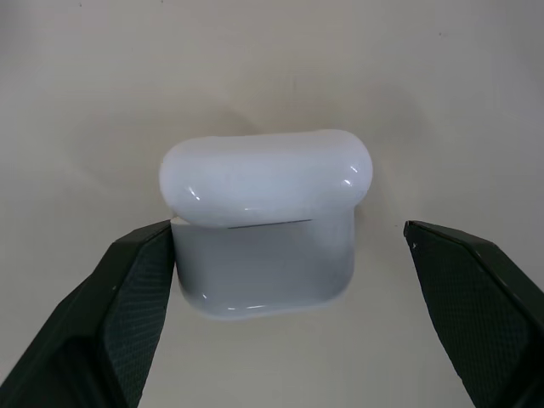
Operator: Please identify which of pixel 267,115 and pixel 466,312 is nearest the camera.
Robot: pixel 466,312
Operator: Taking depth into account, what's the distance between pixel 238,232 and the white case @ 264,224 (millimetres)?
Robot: 7
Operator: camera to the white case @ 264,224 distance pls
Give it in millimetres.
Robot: 81
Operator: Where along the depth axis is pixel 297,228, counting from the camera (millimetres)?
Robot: 84
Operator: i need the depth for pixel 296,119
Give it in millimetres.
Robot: 104
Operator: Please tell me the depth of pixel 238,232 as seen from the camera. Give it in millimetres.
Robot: 83
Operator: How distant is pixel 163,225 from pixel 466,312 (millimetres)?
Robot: 74
